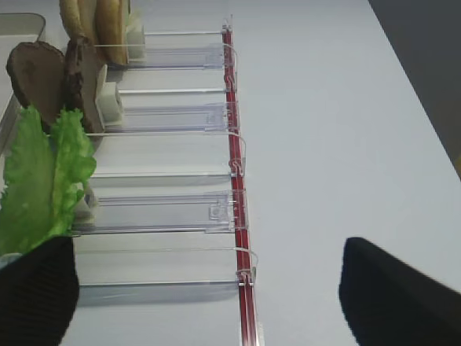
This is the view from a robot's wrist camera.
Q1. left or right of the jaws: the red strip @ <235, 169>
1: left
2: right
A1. 2

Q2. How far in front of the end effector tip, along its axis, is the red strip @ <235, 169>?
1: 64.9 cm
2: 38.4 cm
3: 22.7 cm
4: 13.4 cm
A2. 3

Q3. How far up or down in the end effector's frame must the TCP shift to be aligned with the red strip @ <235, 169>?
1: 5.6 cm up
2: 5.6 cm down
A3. 2

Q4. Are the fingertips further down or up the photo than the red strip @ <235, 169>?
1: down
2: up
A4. 1

